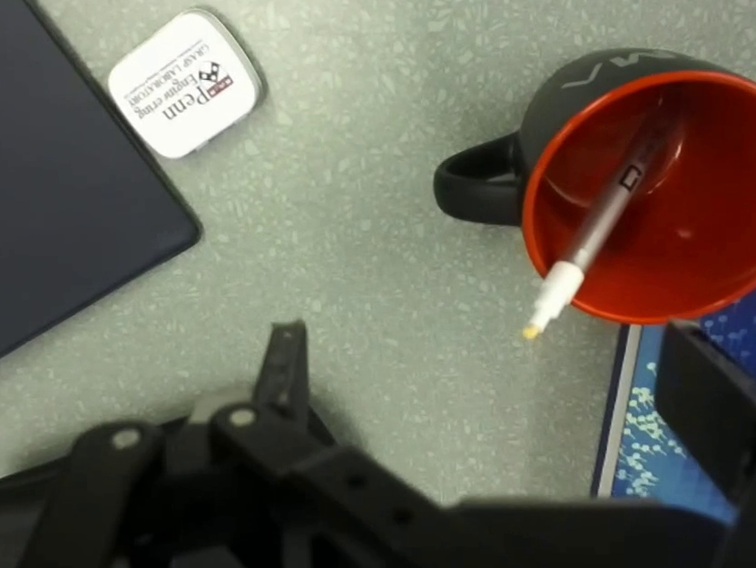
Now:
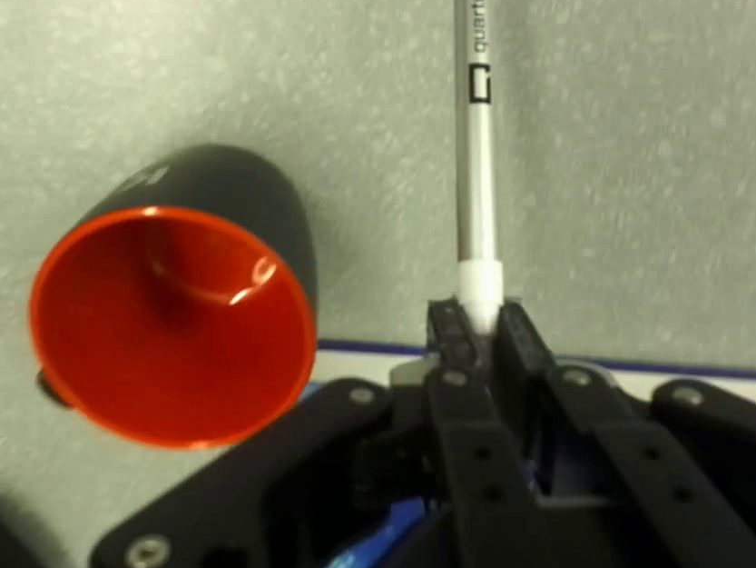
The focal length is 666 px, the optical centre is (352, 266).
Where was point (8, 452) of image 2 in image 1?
[325, 351]
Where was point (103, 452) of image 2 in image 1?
[415, 348]
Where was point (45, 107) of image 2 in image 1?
out of view
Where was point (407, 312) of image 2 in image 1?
hidden
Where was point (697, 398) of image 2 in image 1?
on the gripper
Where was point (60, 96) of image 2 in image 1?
out of view
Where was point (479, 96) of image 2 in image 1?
out of view
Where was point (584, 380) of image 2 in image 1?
on the gripper
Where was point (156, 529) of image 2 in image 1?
on the gripper
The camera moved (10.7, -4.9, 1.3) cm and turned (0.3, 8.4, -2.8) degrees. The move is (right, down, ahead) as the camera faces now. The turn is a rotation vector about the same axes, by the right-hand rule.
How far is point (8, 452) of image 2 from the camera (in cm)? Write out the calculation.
In image 1: (325, 351)
Lens distortion: small
Corrected for the turn = (325, 351) rotated by (-0.3, -8.4, 2.8) degrees = (222, 352)
Shift in x = 222 - 8 = 214 px
Pixels from centre = 222 - 352 = -130 px
Depth = (focal length * move right - pixels from centre * move ahead) / shift = (666 * 10.7 - (-130) * 1.3) / 214 = (7126.2 - (-169)) / 214 = 7295.2 / 214 = 34.1 cm
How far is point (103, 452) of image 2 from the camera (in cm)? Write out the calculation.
In image 1: (415, 348)
Lens distortion: small
Corrected for the turn = (415, 348) rotated by (-0.3, -8.4, 2.8) degrees = (313, 352)
Shift in x = 313 - 103 = 210 px
Pixels from centre = 313 - 352 = -39 px
Depth = (focal length * move right - pixels from centre * move ahead) / shift = (666 * 10.7 - (-39) * 1.3) / 210 = (7126.2 - (-50.7)) / 210 = 7176.9 / 210 = 34.2 cm
